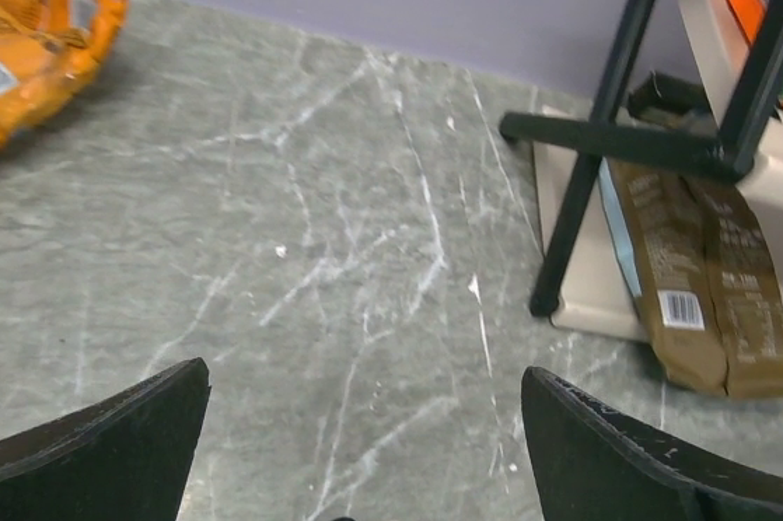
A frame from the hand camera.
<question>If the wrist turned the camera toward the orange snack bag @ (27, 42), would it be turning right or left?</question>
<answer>left</answer>
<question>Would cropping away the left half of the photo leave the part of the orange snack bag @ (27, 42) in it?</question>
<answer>no</answer>
